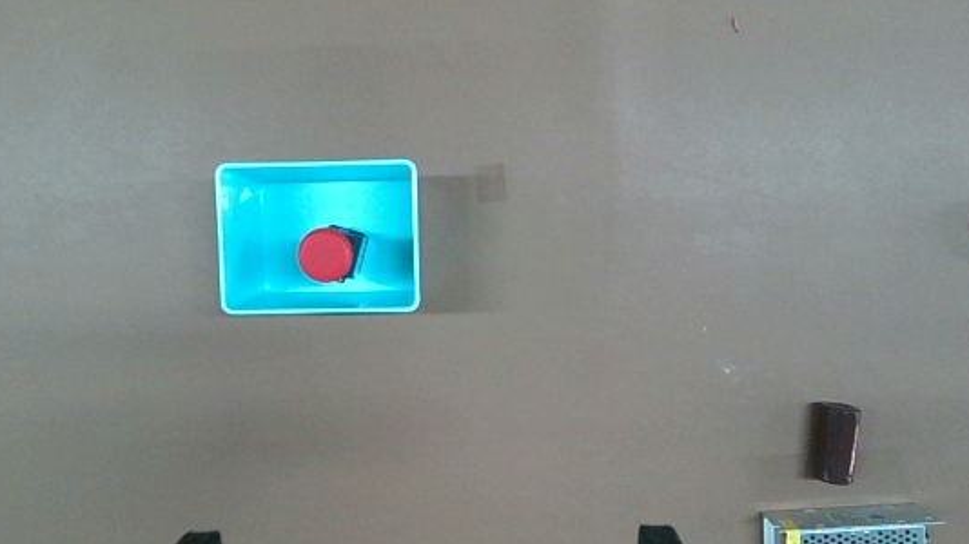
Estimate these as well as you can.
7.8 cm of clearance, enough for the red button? Yes.
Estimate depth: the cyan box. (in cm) Looks like 52.3 cm.
